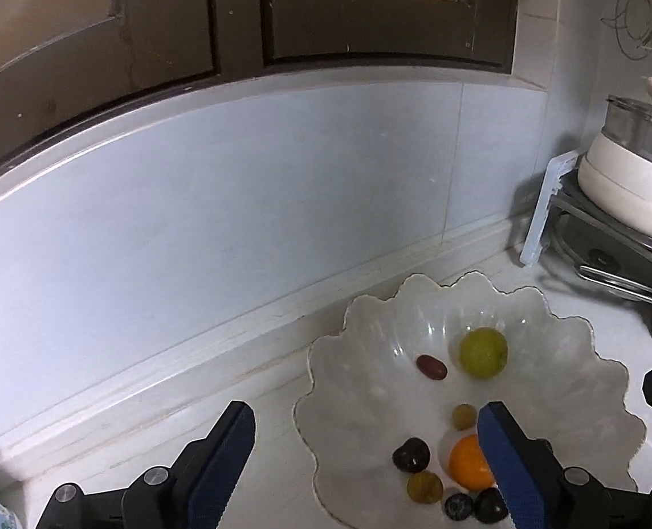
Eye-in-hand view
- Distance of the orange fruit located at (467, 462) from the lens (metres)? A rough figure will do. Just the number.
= 0.21
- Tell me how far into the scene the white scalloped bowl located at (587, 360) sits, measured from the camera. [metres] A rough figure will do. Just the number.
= 0.25
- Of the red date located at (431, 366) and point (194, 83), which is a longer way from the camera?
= red date located at (431, 366)
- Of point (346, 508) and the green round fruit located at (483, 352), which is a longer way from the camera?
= green round fruit located at (483, 352)
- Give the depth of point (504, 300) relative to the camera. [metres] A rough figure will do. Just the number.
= 0.31
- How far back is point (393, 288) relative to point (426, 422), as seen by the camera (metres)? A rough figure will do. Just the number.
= 0.11
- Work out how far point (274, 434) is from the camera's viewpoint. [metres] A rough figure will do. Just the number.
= 0.28
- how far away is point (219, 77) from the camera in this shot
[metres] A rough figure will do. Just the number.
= 0.26
